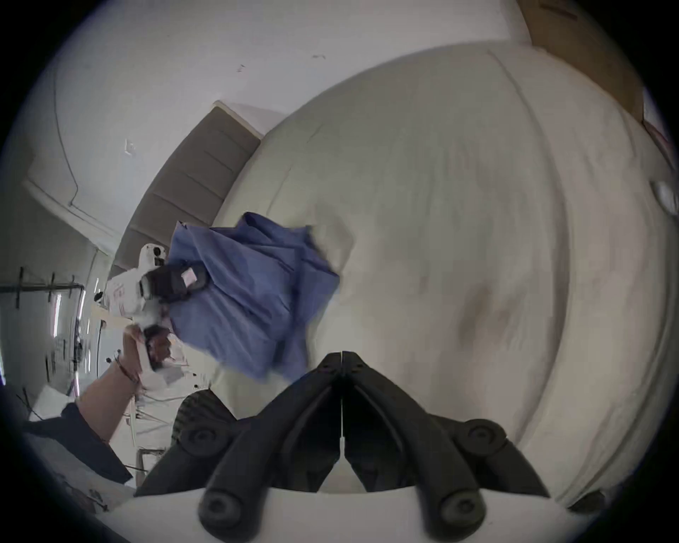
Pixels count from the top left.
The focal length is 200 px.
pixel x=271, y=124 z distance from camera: 36.5 inches
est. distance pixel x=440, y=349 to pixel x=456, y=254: 3.4 inches
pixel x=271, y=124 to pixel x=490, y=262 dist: 50.0 inches
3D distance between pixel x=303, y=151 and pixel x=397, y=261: 16.8 inches
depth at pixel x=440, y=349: 5.8 inches
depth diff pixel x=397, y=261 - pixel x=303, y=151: -10.1 inches
